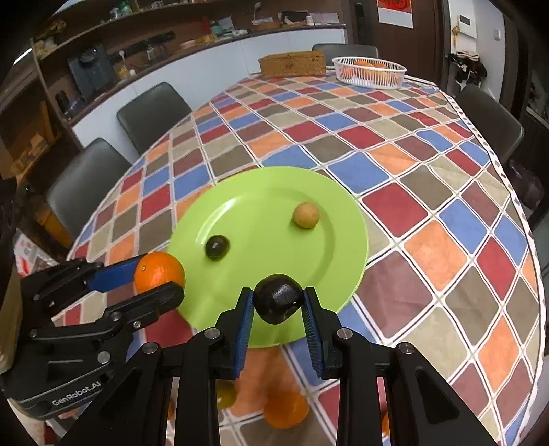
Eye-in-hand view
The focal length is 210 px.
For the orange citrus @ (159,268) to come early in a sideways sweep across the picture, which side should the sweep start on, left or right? left
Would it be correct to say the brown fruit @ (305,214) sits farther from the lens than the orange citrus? yes
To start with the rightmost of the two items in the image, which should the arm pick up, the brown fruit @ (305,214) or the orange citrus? the brown fruit
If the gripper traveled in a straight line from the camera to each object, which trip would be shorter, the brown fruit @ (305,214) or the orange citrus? the orange citrus
